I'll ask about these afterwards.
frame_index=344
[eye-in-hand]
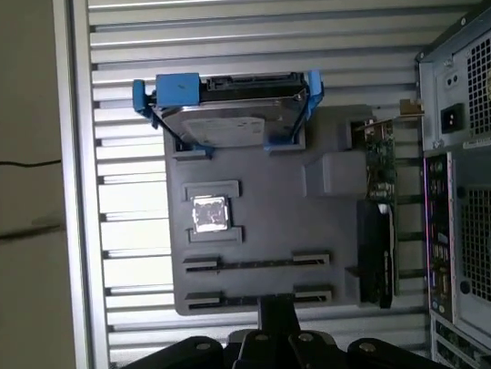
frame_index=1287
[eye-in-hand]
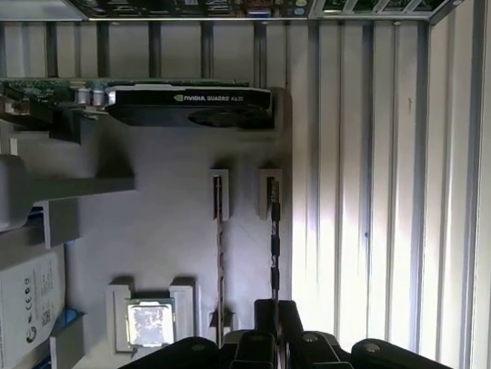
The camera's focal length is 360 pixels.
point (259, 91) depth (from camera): 0.191 meters
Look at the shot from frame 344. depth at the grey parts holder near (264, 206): 0.368 meters
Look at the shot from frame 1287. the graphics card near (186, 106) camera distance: 0.190 meters
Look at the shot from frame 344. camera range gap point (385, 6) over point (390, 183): 0.082 meters
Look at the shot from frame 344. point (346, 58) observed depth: 0.378 meters
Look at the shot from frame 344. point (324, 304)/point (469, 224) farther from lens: Point (324, 304)
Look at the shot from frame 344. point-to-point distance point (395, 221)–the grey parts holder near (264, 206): 0.129 meters
